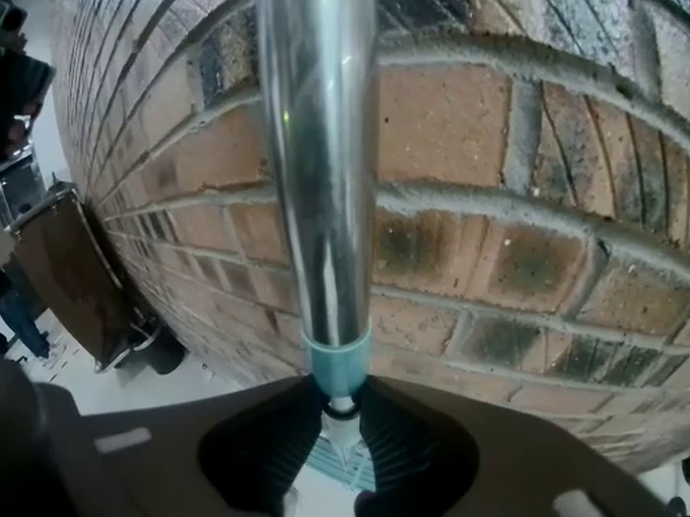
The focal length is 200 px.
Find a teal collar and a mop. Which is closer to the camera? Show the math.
Teal collar: pixel (336, 362), depth ~ 8.1 cm
Mop: pixel (316, 106), depth ~ 4.0 cm
Compare the depths: 4.0 < 8.1
Closer: mop
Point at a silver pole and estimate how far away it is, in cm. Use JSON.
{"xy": [316, 239], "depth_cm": 5.8}
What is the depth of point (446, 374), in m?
0.15
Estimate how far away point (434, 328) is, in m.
0.13
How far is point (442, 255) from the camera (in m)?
0.10
